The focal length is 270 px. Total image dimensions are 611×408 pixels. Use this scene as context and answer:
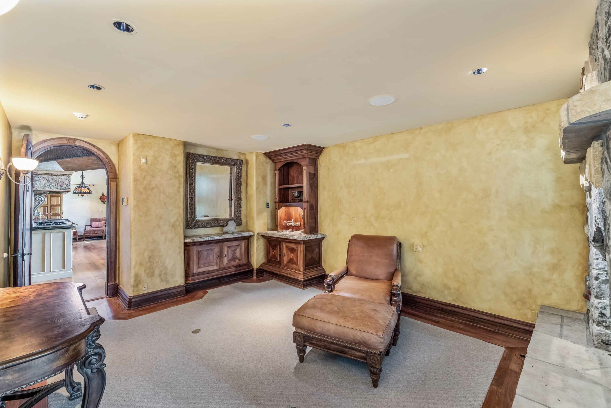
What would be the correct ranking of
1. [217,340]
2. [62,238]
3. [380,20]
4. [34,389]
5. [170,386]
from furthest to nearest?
1. [62,238]
2. [217,340]
3. [170,386]
4. [34,389]
5. [380,20]

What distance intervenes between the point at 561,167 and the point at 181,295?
5146 millimetres

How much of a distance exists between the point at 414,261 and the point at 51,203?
13066 millimetres

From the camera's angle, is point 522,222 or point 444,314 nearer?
point 522,222

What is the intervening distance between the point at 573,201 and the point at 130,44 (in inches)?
156

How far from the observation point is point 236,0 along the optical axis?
132cm

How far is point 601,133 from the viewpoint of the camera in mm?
1006

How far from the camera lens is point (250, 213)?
5465 millimetres

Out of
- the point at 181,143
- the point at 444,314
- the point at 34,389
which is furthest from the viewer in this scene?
the point at 181,143

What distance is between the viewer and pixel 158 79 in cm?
216

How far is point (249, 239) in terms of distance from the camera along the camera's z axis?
543 centimetres

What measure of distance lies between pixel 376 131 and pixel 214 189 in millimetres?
3072

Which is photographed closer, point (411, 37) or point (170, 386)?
point (411, 37)

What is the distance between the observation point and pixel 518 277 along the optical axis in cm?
296

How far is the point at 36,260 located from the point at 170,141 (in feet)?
12.9

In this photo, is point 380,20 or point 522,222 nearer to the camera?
point 380,20

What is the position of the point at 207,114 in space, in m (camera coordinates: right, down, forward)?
(-1.11, -1.01, 3.06)

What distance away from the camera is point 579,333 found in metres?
2.20

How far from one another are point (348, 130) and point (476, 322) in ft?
9.52

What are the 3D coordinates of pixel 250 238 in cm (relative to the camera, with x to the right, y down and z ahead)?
(-110, 70, 542)

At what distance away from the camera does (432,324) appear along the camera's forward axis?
10.7 feet

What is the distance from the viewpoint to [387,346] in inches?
93.8

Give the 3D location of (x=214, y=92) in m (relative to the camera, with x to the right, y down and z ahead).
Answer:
(-0.82, -1.00, 2.43)
